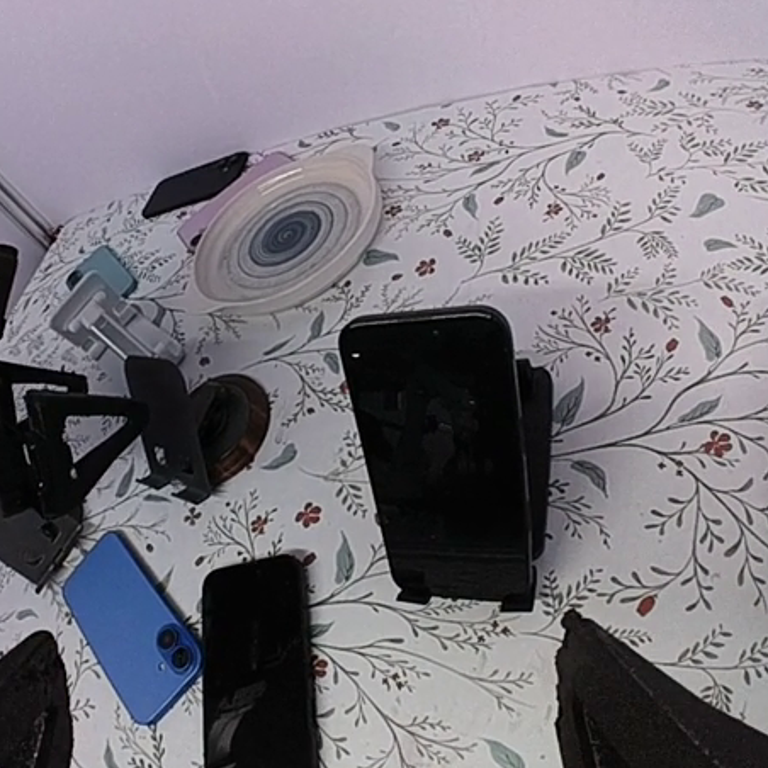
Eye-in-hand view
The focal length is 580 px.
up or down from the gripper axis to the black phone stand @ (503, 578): Down
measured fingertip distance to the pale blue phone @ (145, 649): 12 inches
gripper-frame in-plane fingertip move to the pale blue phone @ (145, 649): Left by 4 inches, down by 9 inches
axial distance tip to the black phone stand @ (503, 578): 5 inches
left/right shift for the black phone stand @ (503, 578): Right by 4 inches
